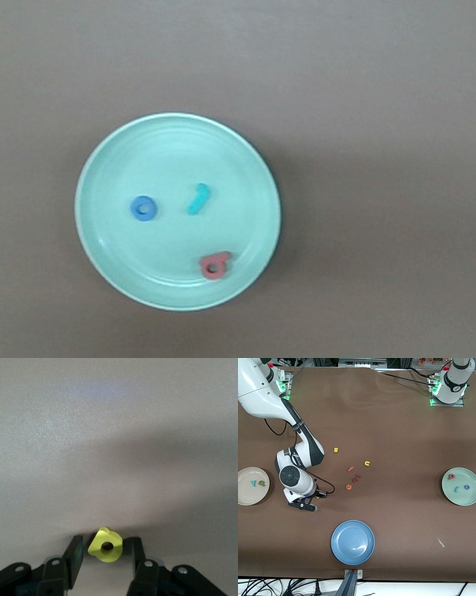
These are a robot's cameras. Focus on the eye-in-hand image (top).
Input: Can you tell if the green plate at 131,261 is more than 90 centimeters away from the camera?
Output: no
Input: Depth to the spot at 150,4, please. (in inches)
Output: 20.3 inches
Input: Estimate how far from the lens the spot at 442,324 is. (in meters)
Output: 0.564 meters
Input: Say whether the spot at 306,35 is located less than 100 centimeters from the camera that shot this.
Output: yes
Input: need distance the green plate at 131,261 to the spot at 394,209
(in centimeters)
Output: 27.1 centimeters
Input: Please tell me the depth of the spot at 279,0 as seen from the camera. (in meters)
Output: 0.509 meters
